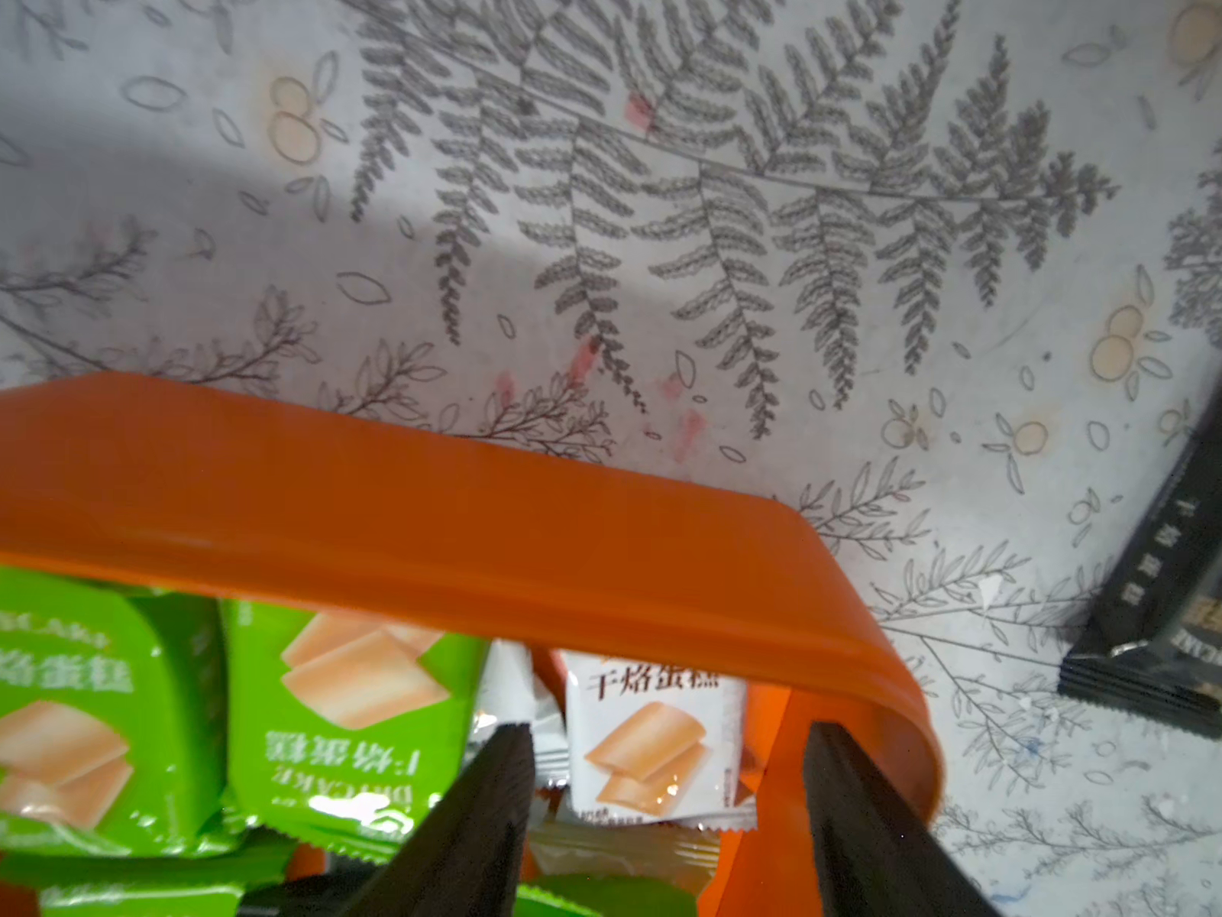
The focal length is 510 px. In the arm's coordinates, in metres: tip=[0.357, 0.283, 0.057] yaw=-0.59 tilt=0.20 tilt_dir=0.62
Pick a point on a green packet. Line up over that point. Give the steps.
Green packet: at (82, 670)
Going straight down, the gripper lands at: (664, 660)
Gap right in the image ≈ -0.107 m
Gap up in the image ≈ 0.014 m
Image right, in the arm's axes = (cos(yaw), sin(yaw)) = (cos(-0.59), sin(-0.59)) = (0.831, -0.556)
Image up, in the arm's axes = (-sin(yaw), cos(yaw)) = (0.556, 0.831)
Move = gap right · image right + gap up · image up = -0.107 · (0.831, -0.556) + 0.014 · (0.556, 0.831) = (-0.081, 0.071) m
Goal = tip + move = (0.357, 0.283) + (-0.081, 0.071) = (0.276, 0.354) m
Length of the move = √((-0.081)² + 0.071²) = 0.108 m
Lined up before the move (within 0.02 m)? 0.108 ≥ 0.02, so no
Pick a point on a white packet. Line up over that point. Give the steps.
White packet: at (653, 717)
Going straight down, the gripper lands at: (664, 660)
Gap right in the image ≈ -0.003 m
Gap up in the image ≈ -0.015 m
Image right, in the arm's axes = (cos(yaw), sin(yaw)) = (cos(-0.59), sin(-0.59)) = (0.831, -0.556)
Image up, in the arm's axes = (-sin(yaw), cos(yaw)) = (0.556, 0.831)
Move = gap right · image right + gap up · image up = -0.003 · (0.831, -0.556) + (-0.015) · (0.556, 0.831) = (-0.011, -0.011) m
Goal = tip + move = (0.357, 0.283) + (-0.011, -0.011) = (0.346, 0.272) m
Length of the move = √((-0.011)² + (-0.011)²) = 0.016 m
Lined up before the move (within 0.02 m)? 0.016 < 0.02, so yes
